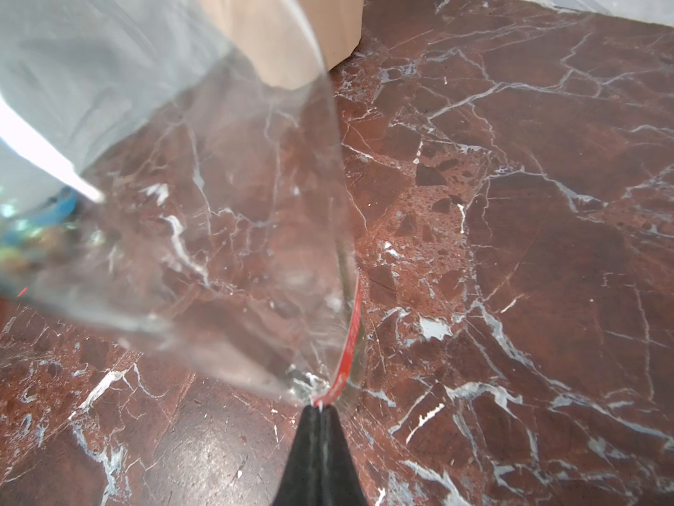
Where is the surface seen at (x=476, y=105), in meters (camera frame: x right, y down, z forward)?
(0.140, -0.139, 0.299)

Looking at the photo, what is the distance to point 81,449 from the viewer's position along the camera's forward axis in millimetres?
205

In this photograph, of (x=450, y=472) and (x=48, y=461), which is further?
(x=48, y=461)

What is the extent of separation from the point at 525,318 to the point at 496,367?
0.038 metres

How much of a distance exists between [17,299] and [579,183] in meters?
0.552

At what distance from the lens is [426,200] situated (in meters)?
0.257

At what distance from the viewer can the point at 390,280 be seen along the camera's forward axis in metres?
0.229

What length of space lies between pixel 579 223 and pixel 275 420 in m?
0.259

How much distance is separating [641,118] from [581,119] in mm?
41

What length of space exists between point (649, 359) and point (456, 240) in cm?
12.4

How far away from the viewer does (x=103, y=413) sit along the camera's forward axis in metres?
0.215

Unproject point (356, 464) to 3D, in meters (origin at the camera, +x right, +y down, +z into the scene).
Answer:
(0.011, 0.122, 0.177)

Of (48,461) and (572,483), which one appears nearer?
(572,483)

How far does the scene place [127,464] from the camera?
0.642 feet

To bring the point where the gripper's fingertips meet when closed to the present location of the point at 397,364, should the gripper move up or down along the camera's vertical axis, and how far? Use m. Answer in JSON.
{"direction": "down", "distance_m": 0.021}

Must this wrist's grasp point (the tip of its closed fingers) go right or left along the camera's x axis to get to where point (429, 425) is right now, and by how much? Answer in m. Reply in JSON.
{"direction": "right", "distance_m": 0.064}

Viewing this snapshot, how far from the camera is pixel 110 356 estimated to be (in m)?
0.237

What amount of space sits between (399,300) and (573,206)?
15.1 centimetres

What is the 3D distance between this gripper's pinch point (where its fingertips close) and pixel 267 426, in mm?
124

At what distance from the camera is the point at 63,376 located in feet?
0.773

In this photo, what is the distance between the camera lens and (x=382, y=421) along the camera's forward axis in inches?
7.31

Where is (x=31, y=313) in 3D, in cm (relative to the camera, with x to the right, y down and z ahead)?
(-32.0, 5.9, 27.4)

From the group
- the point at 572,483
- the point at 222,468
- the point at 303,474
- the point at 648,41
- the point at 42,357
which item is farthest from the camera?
the point at 648,41

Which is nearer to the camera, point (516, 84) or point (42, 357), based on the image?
point (42, 357)

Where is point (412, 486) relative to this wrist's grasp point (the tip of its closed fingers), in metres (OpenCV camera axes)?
(0.050, 0.076, 0.074)

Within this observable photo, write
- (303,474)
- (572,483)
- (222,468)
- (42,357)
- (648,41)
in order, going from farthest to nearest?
(648,41) → (42,357) → (222,468) → (572,483) → (303,474)

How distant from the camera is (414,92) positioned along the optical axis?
1.062 ft
